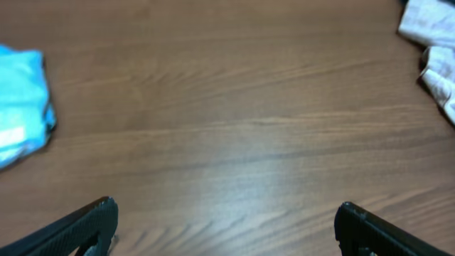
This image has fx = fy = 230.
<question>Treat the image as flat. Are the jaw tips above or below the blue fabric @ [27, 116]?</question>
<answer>Below</answer>
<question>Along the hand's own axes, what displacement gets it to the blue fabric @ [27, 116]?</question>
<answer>Left: 30.0 centimeters, then down: 6.1 centimeters, then forward: 24.3 centimeters</answer>
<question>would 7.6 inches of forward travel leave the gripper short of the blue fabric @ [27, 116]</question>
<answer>Yes</answer>
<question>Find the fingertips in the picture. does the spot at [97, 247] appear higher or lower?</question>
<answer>Lower</answer>
